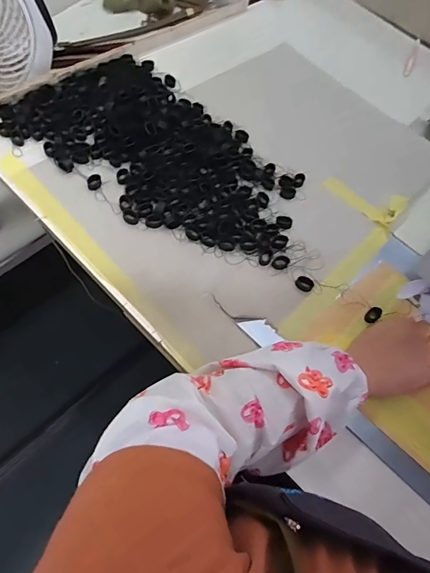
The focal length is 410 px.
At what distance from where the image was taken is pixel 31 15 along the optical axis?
1.897 ft

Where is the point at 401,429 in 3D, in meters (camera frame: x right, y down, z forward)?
(0.191, 0.147, 0.420)

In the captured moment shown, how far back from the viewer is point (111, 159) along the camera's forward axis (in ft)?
1.767

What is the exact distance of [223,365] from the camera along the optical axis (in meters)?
0.382

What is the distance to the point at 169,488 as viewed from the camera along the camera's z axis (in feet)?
0.726

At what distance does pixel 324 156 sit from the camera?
0.696 m

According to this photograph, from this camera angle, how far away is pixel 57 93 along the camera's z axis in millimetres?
574

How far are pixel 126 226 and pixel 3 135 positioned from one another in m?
0.212

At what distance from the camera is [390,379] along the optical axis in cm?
41.2

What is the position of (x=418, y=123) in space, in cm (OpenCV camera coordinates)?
(34.1, -27.4, 69.2)

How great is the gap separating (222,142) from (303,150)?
0.222 metres

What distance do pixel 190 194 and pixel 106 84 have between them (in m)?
0.227

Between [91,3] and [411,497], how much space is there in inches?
40.21

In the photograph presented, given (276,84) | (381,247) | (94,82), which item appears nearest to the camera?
(381,247)

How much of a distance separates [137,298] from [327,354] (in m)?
0.208

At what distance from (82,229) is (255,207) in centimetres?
21.8

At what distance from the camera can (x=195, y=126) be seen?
0.579m

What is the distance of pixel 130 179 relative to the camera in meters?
0.516

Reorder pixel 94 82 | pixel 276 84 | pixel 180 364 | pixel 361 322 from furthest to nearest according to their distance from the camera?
1. pixel 276 84
2. pixel 94 82
3. pixel 361 322
4. pixel 180 364

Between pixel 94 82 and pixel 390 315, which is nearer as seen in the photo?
pixel 390 315

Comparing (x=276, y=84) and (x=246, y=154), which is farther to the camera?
(x=276, y=84)

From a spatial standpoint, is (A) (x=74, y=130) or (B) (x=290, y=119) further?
(B) (x=290, y=119)

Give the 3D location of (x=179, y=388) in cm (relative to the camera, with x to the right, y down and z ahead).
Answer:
(-2.6, 7.5, 30.3)
